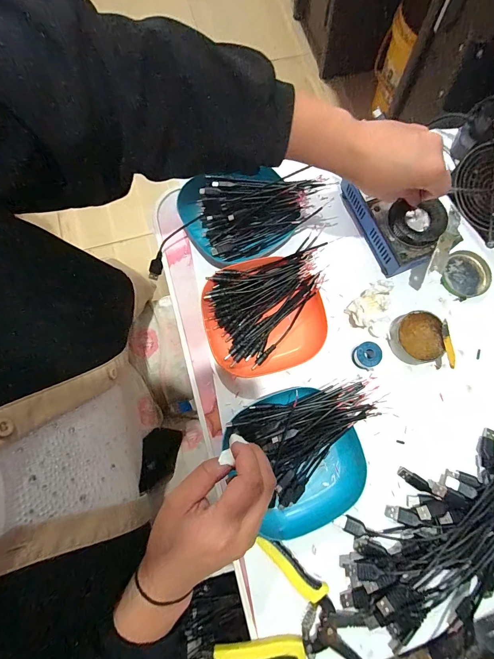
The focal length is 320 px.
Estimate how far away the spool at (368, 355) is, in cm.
39.0
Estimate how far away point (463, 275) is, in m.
0.43
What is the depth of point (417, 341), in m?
0.39
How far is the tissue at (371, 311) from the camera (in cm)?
40.6
